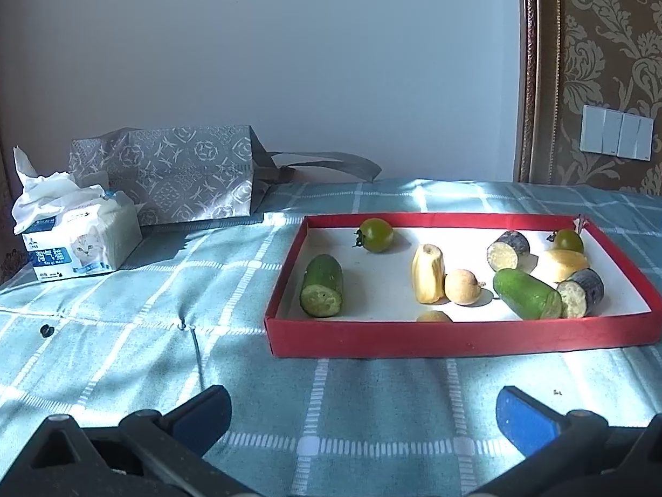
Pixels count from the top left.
(1) Can I get the width of the green tomato at (375, 234)?
Solution: The real-world width of the green tomato at (375, 234) is close to 1.4 inches.
(2) How wide should I open the fingers to get around the round tan fruit at (462, 285)?
Solution: The real-world width of the round tan fruit at (462, 285) is close to 1.2 inches.
(3) which one is more distant the shallow red tray at (291, 336) or the round tan fruit at (462, 285)
Solution: For the shallow red tray at (291, 336) versus the round tan fruit at (462, 285), the deeper object is the round tan fruit.
